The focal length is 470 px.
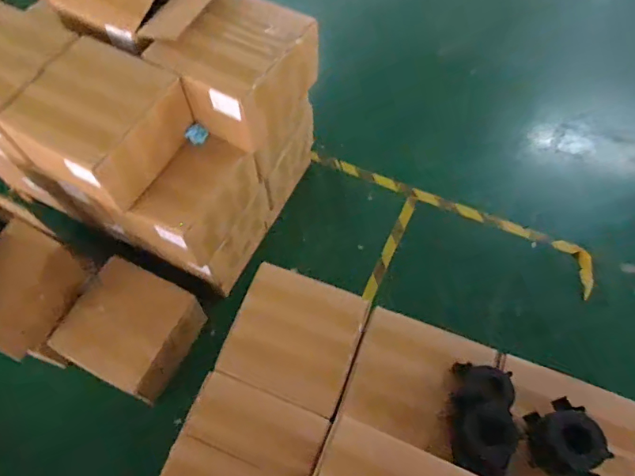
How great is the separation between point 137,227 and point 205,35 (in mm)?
525

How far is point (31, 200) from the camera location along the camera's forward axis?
1.698m

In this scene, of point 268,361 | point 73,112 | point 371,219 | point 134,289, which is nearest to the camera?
point 73,112

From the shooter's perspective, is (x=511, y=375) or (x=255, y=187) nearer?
(x=511, y=375)

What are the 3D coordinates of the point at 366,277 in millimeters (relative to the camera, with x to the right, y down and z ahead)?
(163, 135, 1642)

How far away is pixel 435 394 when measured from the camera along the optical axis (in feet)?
3.687

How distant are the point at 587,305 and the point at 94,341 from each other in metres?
1.670

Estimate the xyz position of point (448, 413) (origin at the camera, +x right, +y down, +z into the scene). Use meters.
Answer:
(0.295, 0.401, 1.098)

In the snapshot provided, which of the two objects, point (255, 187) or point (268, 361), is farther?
point (255, 187)

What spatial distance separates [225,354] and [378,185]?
0.911m

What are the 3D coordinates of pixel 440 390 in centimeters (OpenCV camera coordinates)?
(28.5, 35.8, 113.1)

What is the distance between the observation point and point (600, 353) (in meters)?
1.803

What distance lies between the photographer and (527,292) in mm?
1862

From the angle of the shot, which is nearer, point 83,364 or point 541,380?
point 541,380

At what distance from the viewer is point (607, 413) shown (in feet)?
3.801

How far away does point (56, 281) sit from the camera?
1.274 m

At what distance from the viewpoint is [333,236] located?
5.593 ft

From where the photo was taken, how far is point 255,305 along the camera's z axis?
121.6 cm

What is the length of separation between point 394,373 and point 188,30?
980 millimetres

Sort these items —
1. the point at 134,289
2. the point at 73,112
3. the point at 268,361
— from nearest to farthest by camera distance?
the point at 73,112 → the point at 268,361 → the point at 134,289

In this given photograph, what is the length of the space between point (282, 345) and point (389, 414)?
1.016 ft

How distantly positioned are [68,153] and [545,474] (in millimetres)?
1219

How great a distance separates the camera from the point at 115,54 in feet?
3.720
